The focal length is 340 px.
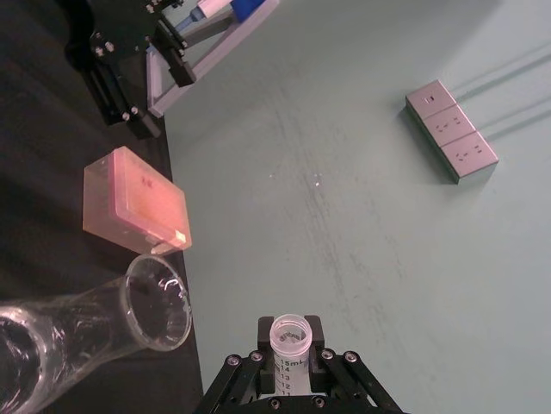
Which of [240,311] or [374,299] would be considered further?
[240,311]

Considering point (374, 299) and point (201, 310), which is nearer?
point (374, 299)

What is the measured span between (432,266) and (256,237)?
1.358ft

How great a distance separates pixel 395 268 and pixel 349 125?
0.396 meters

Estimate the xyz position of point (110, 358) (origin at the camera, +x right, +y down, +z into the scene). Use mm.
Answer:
(-76, 70, 156)

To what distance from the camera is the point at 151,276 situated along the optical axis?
0.165 meters

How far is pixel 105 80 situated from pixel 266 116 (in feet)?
2.664

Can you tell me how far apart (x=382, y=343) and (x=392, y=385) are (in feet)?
0.250

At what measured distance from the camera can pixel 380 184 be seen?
0.810 m

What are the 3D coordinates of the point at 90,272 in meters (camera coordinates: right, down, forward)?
(-0.178, 0.063, 0.326)

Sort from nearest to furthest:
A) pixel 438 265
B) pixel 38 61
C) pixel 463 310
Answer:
1. pixel 38 61
2. pixel 463 310
3. pixel 438 265

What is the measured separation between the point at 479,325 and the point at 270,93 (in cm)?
80.6

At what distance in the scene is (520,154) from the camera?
0.724 meters

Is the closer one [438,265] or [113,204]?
[113,204]

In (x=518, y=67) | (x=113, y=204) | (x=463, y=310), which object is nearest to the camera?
(x=113, y=204)

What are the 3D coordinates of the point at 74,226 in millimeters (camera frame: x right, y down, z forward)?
(-195, 19, 329)

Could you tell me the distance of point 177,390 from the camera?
372 mm

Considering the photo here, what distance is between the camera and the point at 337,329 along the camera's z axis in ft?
2.355

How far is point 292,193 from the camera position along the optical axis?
881mm

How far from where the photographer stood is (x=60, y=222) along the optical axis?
1.041 ft

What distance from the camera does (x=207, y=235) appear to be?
0.926 meters

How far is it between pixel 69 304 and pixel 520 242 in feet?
2.513

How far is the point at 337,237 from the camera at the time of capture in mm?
796
